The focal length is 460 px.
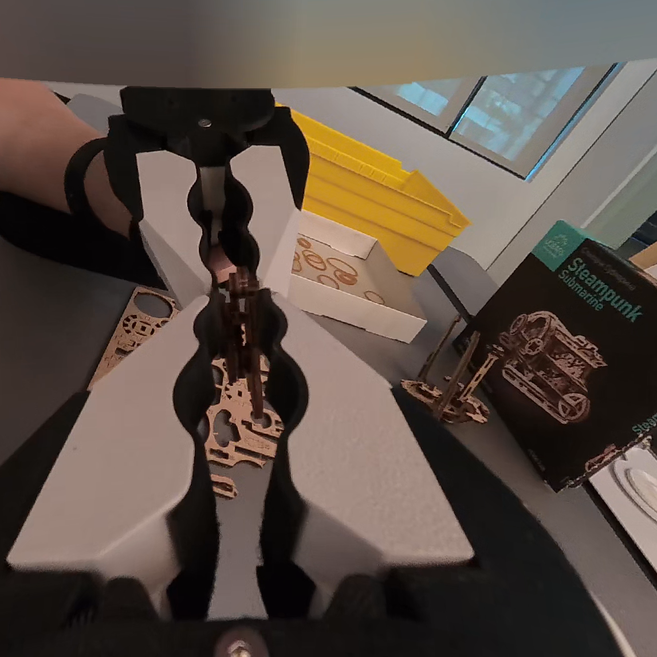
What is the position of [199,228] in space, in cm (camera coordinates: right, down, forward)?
(-5.2, -4.0, 17.5)

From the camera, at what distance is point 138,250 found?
0.365 meters

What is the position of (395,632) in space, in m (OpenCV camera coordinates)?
(0.007, 0.034, 0.054)

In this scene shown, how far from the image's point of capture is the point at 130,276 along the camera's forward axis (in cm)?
35.5

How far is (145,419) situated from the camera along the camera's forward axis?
3.22 inches

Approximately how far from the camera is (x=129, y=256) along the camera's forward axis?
1.175 ft

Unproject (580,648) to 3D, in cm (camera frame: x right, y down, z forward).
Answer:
(2.8, 3.8, 6.0)

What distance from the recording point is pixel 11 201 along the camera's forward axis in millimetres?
331

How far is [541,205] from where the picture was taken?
3.604m

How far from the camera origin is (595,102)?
325.4 centimetres

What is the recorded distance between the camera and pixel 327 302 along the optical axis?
1.528 feet

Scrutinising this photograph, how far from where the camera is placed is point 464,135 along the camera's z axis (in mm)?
3256
